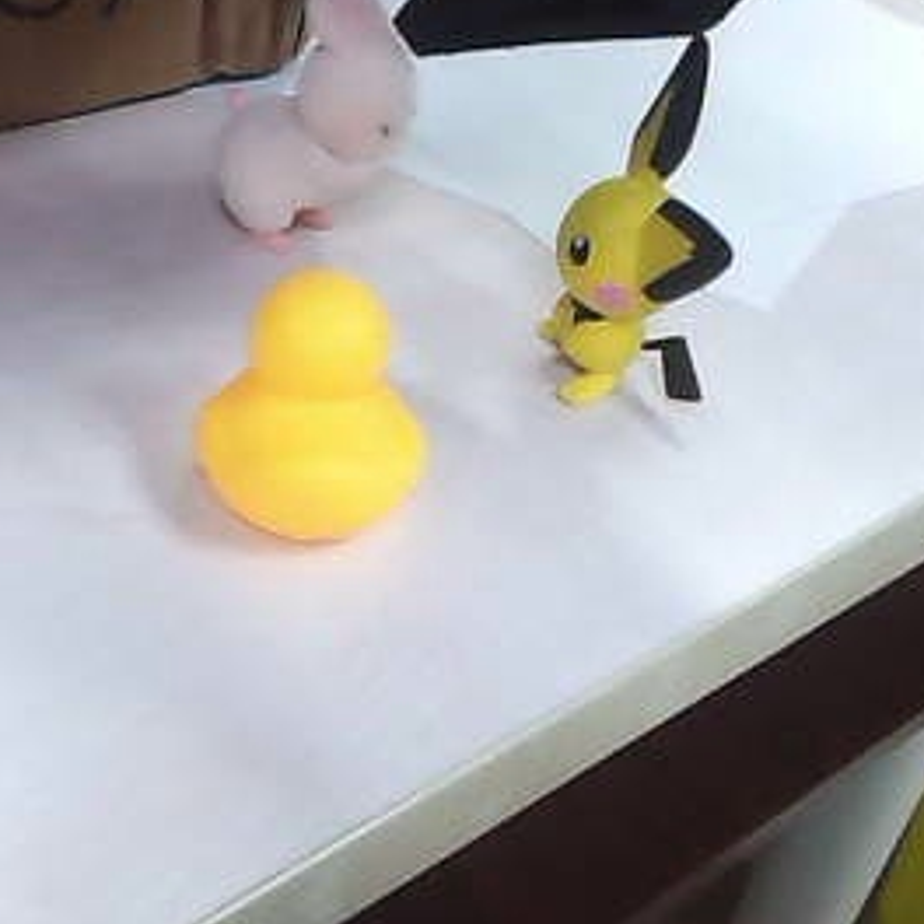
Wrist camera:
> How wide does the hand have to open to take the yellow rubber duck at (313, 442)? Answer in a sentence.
Measured across, the yellow rubber duck at (313, 442) comes to 38 mm.
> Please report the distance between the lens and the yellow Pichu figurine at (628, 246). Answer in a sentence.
From where the picture was taken, the yellow Pichu figurine at (628, 246) is about 330 mm away.
